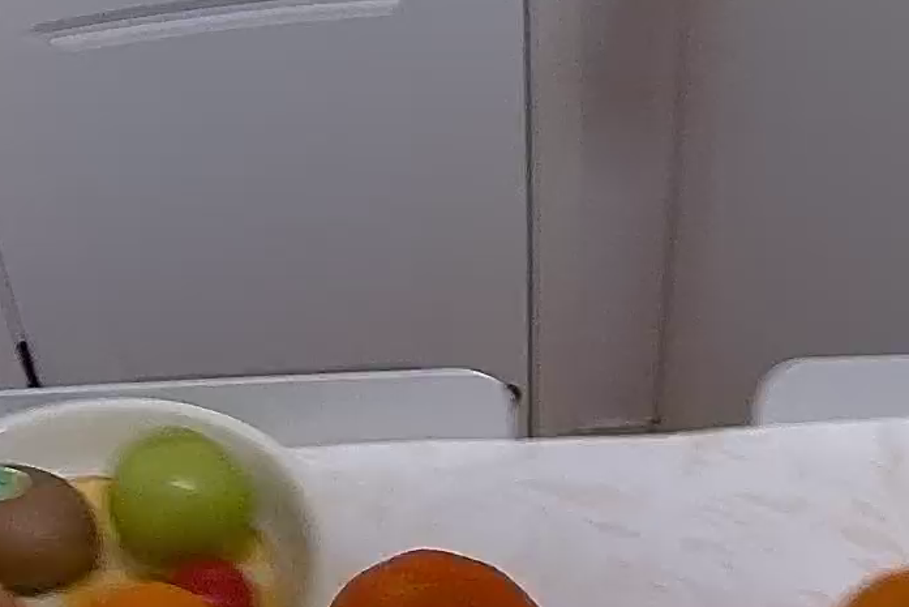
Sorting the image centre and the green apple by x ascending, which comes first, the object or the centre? the object
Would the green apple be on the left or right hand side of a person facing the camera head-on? right
